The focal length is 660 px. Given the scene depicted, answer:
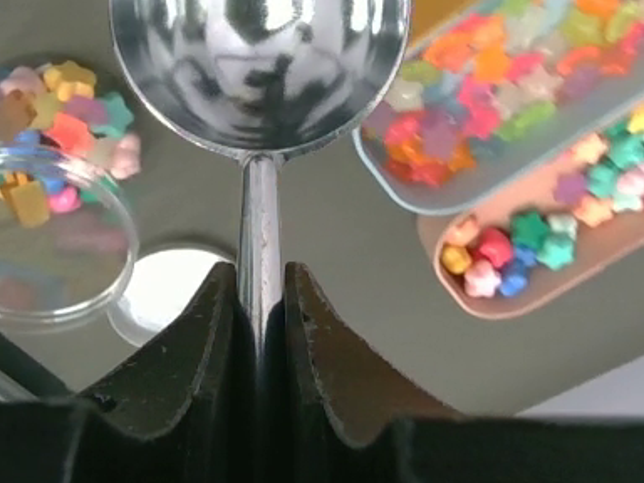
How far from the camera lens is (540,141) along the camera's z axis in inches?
13.70

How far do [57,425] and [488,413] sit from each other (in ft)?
1.871

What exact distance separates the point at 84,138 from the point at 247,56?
0.212 metres

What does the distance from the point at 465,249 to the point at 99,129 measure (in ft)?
0.716

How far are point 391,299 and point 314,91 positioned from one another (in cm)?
34.4

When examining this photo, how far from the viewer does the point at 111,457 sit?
4.1 centimetres

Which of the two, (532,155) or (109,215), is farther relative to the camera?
(532,155)

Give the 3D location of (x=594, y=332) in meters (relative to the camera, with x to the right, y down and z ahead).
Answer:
(0.210, 0.070, 0.527)

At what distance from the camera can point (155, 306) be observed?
406 mm

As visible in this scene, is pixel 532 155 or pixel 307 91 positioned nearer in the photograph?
pixel 307 91

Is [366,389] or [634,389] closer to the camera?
[366,389]

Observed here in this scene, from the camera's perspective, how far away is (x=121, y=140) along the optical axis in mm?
313

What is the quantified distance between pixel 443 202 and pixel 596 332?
0.805 feet

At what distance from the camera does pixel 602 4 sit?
31.7 cm

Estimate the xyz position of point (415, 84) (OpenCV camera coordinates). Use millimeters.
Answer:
(46, -78, 326)

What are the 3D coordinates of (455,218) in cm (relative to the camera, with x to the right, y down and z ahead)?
(7.4, -1.3, 37.2)

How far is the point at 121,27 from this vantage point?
0.112 meters

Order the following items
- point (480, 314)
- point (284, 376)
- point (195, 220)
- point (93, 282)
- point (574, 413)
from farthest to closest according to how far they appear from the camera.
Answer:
point (574, 413), point (480, 314), point (195, 220), point (93, 282), point (284, 376)

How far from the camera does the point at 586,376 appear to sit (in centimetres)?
56.4

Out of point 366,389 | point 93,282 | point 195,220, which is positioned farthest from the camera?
point 195,220

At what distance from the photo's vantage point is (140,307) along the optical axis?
1.323ft

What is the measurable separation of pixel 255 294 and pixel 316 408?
3.9cm

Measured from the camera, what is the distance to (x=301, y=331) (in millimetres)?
104
